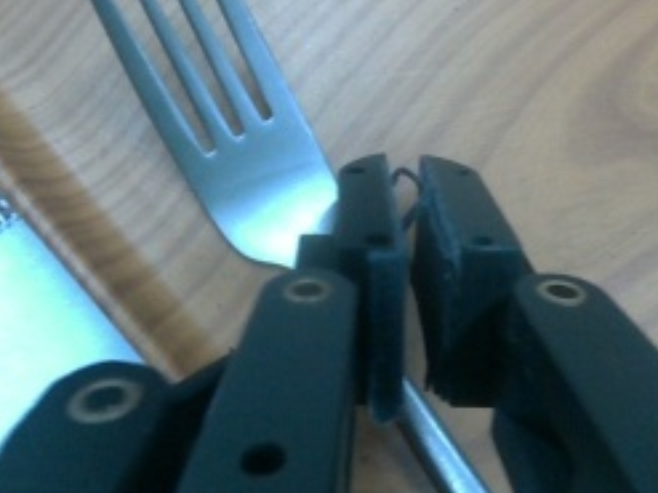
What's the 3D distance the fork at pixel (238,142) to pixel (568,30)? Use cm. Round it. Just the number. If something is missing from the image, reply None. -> 7
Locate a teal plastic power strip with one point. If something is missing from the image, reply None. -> None
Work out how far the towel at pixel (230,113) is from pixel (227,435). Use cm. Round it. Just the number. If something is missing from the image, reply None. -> None
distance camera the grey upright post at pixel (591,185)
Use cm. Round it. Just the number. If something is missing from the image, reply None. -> None
